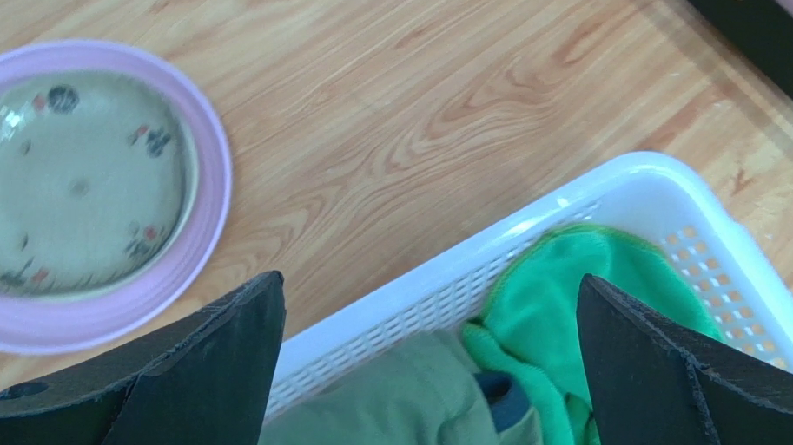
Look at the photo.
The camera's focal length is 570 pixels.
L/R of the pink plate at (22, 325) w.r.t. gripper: left
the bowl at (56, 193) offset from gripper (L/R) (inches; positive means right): -9.5
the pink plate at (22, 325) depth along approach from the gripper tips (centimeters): 7.9
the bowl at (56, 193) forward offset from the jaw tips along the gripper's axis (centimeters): 15.9
